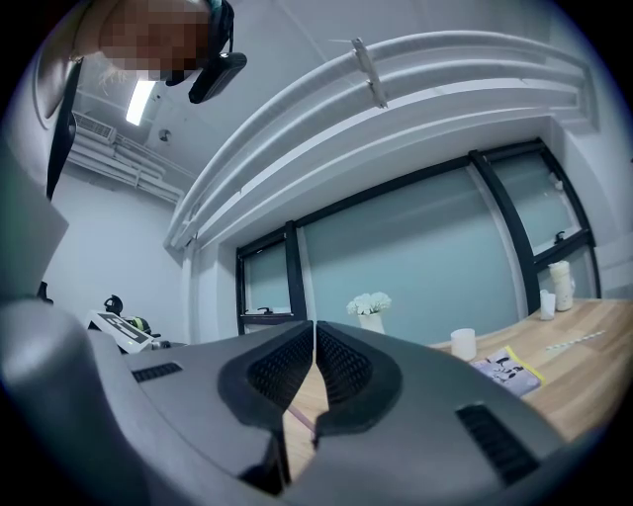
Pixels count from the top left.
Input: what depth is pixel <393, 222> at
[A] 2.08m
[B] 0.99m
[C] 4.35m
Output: [B] 0.99m
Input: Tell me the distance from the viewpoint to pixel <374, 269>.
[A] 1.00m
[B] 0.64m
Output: [A] 1.00m
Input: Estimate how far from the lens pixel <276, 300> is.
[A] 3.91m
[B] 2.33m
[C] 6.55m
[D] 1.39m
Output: [D] 1.39m
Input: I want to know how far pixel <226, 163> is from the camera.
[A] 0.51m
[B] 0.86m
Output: [B] 0.86m
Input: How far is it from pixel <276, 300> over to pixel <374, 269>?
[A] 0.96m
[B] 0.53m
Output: [A] 0.96m
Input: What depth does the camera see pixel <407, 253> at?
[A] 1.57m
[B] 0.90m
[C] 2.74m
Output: [B] 0.90m
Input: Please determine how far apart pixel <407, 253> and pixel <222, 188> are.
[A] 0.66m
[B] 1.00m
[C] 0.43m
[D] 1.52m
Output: [D] 1.52m
